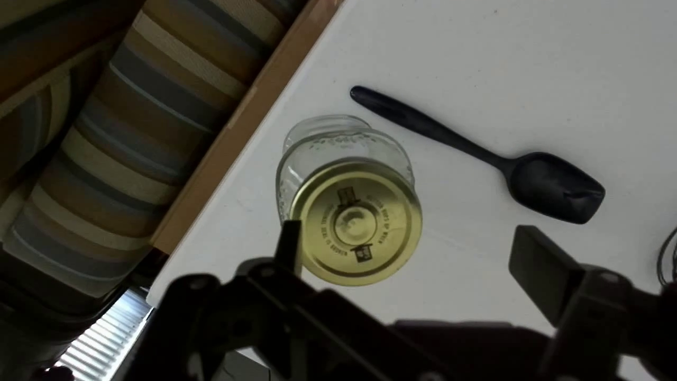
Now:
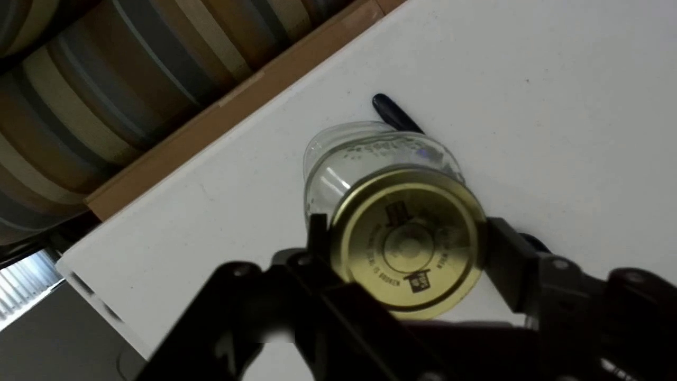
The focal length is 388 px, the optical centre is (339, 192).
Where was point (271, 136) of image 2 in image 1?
[281, 142]
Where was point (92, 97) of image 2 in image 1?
[125, 156]
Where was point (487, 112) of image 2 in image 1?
[465, 55]
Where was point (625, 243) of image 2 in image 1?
[637, 130]
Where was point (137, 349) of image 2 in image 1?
hidden
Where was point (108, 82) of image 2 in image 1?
[133, 139]
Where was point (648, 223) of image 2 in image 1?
[655, 105]
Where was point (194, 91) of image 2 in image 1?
[205, 122]
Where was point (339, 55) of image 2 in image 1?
[315, 51]
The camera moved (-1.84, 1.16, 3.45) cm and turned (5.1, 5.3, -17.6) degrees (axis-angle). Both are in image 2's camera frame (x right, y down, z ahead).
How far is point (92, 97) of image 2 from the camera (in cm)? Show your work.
In image 1: (125, 156)
Lens distortion: small
Without the rotation = (125, 156) rotated by (-5.1, -5.3, 17.6) degrees = (96, 118)
Shift in y = 118 - 97 = 21 px
Pixels from centre = 118 - 192 = -74 px
Depth = (focal length × move down - pixels from centre × move ahead) / shift = (388 × 1.16 - (-74) × 3.45) / 21 = (450.08 - (-255.3)) / 21 = 705.38 / 21 = 33.6 cm
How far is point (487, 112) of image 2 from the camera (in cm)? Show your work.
In image 1: (465, 55)
Lens distortion: small
Without the rotation = (465, 55) rotated by (-5.1, -5.3, 17.6) degrees = (453, 132)
Shift in x = 453 - 487 = -34 px
Pixels from centre = 453 - 339 = 114 px
Depth = (focal length × move right - pixels from centre × move ahead) / shift = (388 × (-1.84) - 114 × 3.45) / (-34) = (-713.92 - 393.3) / (-34) = -1107.22 / (-34) = 32.6 cm
